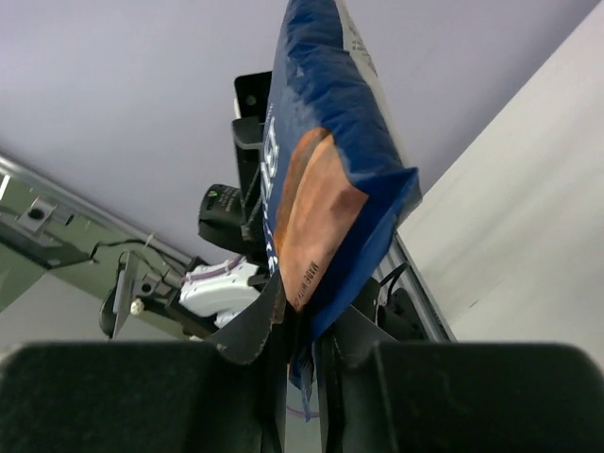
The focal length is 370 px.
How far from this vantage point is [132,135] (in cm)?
67.4

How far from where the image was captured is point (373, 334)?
82 millimetres

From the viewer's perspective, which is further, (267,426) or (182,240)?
(182,240)

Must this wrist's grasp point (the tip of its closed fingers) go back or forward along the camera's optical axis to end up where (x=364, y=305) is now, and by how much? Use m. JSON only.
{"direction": "forward", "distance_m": 0.282}

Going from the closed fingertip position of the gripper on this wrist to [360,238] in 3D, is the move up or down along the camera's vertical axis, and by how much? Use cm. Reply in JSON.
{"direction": "up", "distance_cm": 1.8}

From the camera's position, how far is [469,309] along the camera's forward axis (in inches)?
17.65

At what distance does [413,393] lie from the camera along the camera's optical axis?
0.102ft

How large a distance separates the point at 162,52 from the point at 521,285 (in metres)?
0.634

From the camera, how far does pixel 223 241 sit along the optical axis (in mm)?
366

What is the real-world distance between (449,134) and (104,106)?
625 millimetres

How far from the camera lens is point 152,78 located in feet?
2.077

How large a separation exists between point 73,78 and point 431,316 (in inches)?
27.49

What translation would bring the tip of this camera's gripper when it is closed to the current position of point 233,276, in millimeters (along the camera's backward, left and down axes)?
(-315, 89, 39)

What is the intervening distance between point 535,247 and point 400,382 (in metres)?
0.457

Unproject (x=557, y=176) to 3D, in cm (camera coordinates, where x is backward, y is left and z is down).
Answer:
(-44.3, -30.5, -6.5)

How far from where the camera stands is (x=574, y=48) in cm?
54.7

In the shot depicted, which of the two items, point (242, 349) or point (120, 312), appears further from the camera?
point (120, 312)

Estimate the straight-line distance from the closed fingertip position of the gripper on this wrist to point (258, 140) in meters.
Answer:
0.144

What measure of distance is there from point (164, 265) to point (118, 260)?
0.323ft

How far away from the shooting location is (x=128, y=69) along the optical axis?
24.64 inches

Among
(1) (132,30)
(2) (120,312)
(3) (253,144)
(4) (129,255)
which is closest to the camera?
(3) (253,144)

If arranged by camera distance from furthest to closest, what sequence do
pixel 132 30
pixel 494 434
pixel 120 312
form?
pixel 120 312
pixel 132 30
pixel 494 434

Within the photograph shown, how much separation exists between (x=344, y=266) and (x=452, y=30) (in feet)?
2.169

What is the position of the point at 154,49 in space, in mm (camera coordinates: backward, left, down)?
(-613, 254, -303)

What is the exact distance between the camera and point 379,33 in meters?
0.601

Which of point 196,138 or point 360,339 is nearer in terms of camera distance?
point 360,339

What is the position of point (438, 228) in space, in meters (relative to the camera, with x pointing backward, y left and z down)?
(-0.595, -0.214, -0.003)
